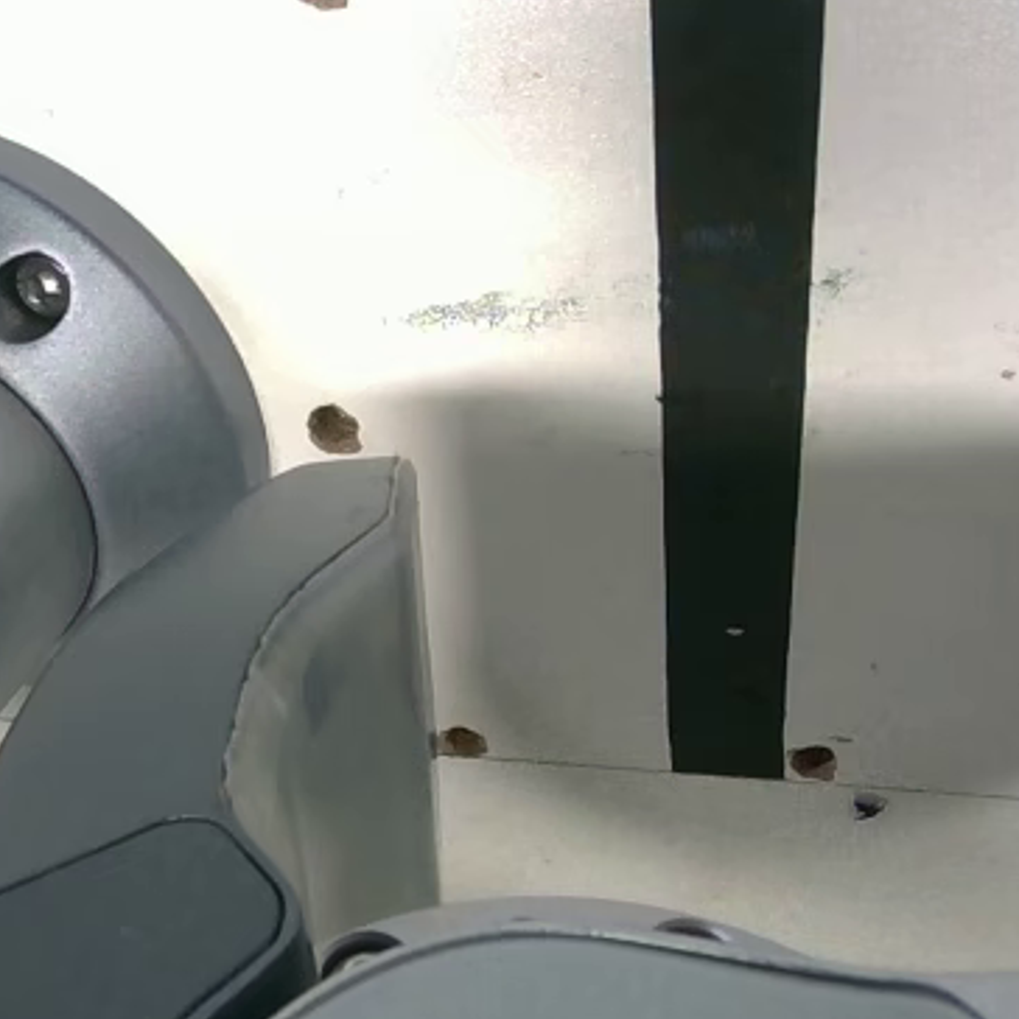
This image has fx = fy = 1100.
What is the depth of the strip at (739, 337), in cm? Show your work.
Actual span ≈ 2.0 cm
Edge pixels: (659, 337), (807, 337)
Span in the image = 807 - 659 = 148 px
Distance = focal length · actual span / span in the image = 1100 · 2.0 / 148 = 14.9 cm
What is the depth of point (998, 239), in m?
0.138
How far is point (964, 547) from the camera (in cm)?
16.4
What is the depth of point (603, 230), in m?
0.149
